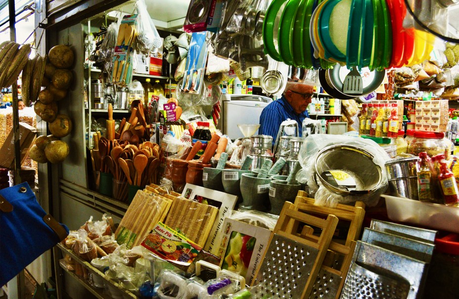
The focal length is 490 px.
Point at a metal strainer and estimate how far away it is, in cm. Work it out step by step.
Location: (349, 167)
Edges: (315, 159), (382, 180)
Size in pixels = sqrt((382 - 315)^2 + (180 - 159)^2) = 70 px
Real size ≈ 23.5 cm
Distance from the camera = focal length * real size / size in pixels = 490 * 23.5 / 70 = 164.5 cm
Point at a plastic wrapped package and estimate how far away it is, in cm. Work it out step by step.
Location: (341, 140)
Edges: (298, 158), (386, 177)
Size in pixels = sqrt((386 - 298)^2 + (177 - 158)^2) = 90 px
Real size ≈ 30.7 cm
Distance from the camera = focal length * real size / size in pixels = 490 * 30.7 / 90 = 167.1 cm
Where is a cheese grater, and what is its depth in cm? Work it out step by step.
Location: (294, 256)
Edges: (274, 296), (313, 216)
Size in pixels = sqrt((313 - 274)^2 + (296 - 216)^2) = 89 px
Real size ≈ 27.0 cm
Distance from the camera = focal length * real size / size in pixels = 490 * 27.0 / 89 = 148.7 cm
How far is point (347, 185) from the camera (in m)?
1.55
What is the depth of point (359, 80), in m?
2.05
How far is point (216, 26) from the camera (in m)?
2.11
